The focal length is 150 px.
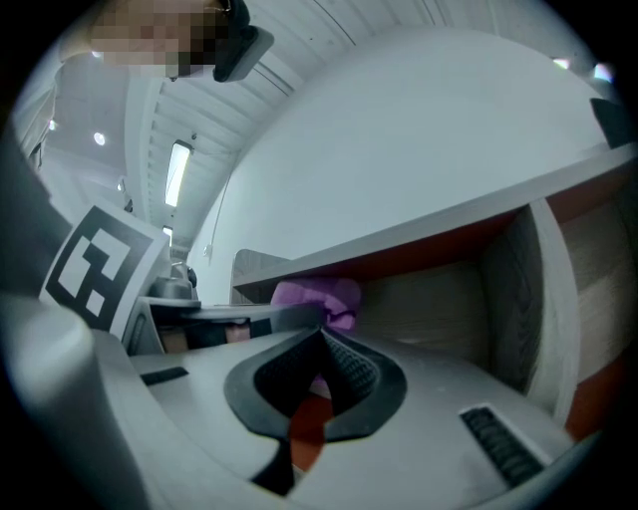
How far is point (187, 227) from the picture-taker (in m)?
2.576

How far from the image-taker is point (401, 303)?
17.9 centimetres

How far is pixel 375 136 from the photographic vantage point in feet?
0.877

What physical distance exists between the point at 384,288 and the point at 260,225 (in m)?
0.446

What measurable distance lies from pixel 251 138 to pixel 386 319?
1.678 metres

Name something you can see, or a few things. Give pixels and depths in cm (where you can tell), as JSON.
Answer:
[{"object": "cloth", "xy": [317, 298], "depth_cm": 12.9}, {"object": "upright divider", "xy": [553, 300]}, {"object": "shelf board", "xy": [429, 224], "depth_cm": 6.6}]

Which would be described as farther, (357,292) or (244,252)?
(244,252)

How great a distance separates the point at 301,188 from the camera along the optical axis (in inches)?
15.32

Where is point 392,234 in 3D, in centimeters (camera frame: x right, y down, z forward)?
(4.0, -0.9, 7.8)

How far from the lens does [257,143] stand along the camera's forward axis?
902mm

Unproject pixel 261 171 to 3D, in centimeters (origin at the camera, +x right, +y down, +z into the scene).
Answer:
(-27.9, -37.8, 64.4)

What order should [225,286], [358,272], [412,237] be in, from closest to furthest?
[412,237] → [358,272] → [225,286]

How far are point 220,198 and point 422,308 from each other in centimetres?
162.2

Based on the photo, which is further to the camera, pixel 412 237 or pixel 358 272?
pixel 358 272

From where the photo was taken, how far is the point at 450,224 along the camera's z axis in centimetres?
5.9

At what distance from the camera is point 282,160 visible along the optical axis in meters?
0.524

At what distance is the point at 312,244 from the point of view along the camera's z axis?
312 millimetres

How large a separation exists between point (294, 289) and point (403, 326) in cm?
15.1
